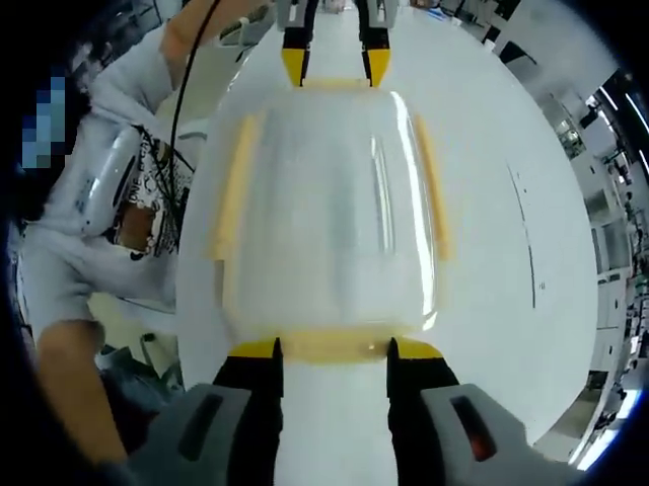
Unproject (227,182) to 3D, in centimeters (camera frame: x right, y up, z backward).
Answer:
(-14.5, 8.5, -25.1)

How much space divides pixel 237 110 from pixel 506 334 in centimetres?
58.1

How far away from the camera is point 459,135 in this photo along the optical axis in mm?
320

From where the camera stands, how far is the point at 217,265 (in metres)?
0.227

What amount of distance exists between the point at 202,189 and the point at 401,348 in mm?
294

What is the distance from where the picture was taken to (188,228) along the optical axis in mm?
232

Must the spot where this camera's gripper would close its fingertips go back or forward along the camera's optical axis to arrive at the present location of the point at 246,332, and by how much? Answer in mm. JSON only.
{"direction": "forward", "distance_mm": 71}

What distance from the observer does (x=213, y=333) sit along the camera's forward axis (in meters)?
0.208

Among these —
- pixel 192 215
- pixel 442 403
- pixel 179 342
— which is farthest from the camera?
pixel 192 215

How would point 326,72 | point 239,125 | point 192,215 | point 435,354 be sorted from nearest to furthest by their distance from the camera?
point 435,354 → point 192,215 → point 239,125 → point 326,72

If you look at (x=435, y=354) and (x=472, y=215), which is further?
(x=472, y=215)

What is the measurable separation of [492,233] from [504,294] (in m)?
0.100

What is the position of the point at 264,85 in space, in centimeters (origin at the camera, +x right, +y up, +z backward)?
(-13.6, 30.4, -30.2)

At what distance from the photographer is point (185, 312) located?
20.9cm

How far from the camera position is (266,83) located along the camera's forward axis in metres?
0.304

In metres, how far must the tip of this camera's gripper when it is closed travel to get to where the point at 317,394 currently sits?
0.144

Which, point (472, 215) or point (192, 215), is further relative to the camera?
point (472, 215)

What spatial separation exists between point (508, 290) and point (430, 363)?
303 millimetres

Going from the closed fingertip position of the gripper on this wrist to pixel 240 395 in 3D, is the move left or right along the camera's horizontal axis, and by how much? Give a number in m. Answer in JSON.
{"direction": "left", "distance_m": 0.044}

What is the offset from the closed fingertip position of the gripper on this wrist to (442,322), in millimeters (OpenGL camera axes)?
(125, -42, -111)

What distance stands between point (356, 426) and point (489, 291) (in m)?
0.265

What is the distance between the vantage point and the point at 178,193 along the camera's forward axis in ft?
1.021

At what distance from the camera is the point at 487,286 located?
25.7 cm

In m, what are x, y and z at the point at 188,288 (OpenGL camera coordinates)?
(-0.184, -0.052, -0.216)

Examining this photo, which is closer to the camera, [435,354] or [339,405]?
[435,354]

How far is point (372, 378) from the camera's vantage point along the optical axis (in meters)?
0.216

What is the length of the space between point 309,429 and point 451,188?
390mm
